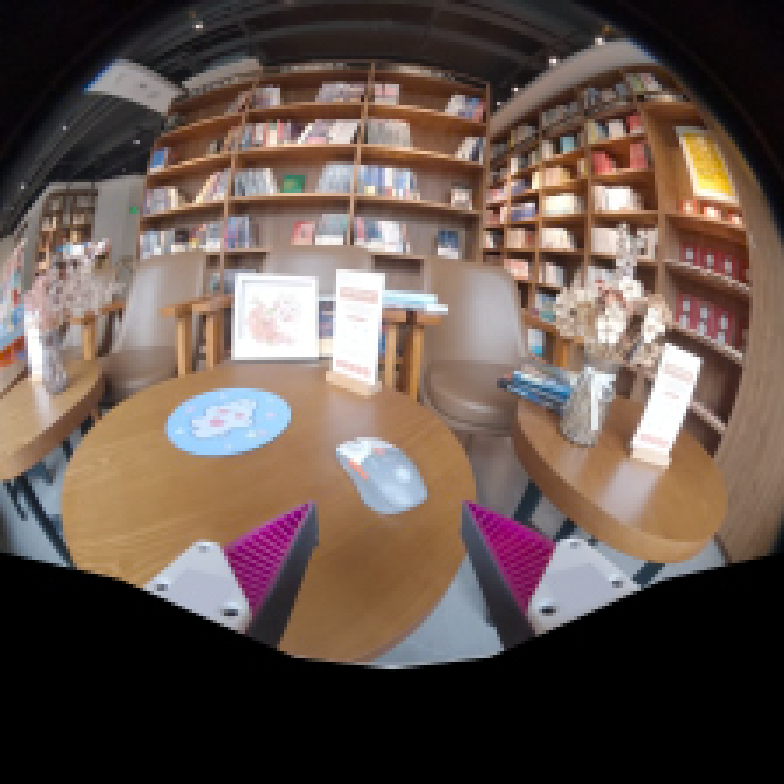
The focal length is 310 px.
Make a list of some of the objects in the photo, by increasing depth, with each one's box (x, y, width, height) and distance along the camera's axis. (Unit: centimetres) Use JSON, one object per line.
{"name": "gray computer mouse", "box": [336, 438, 91, 76], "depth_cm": 30.2}
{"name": "dried flower bouquet", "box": [556, 224, 116, 144], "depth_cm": 32.2}
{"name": "blue round mouse pad", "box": [168, 388, 122, 67], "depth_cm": 40.9}
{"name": "glass vase", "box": [560, 354, 63, 94], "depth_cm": 43.6}
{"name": "white sign with wooden base", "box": [326, 270, 59, 126], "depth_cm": 51.1}
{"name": "blue book", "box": [511, 371, 63, 25], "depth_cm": 61.9}
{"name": "beige leather chair", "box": [98, 252, 108, 154], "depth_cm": 92.4}
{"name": "framed picture", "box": [231, 273, 87, 87], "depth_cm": 94.5}
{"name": "beige leather chair", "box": [262, 245, 112, 49], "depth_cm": 109.0}
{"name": "beige leather chair", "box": [420, 259, 108, 179], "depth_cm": 118.5}
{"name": "framed picture", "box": [452, 182, 20, 28], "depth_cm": 175.7}

